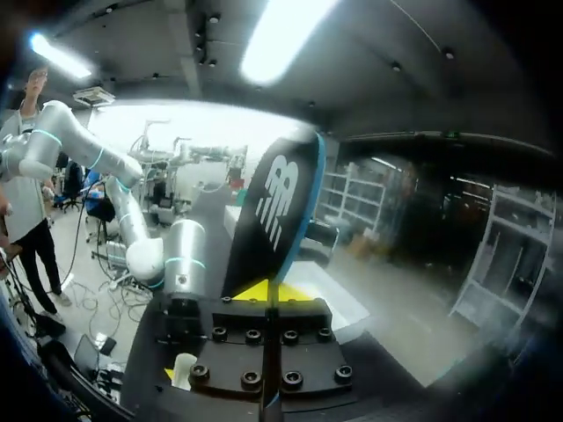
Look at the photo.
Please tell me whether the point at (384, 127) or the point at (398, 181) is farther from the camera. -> the point at (384, 127)
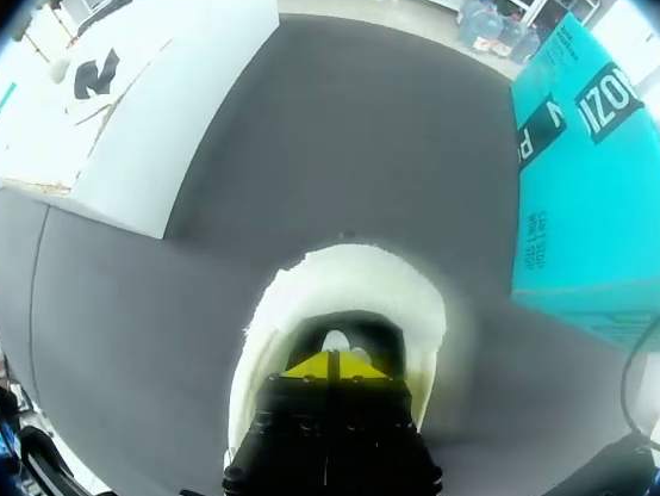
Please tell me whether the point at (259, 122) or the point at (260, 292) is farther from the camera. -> the point at (259, 122)
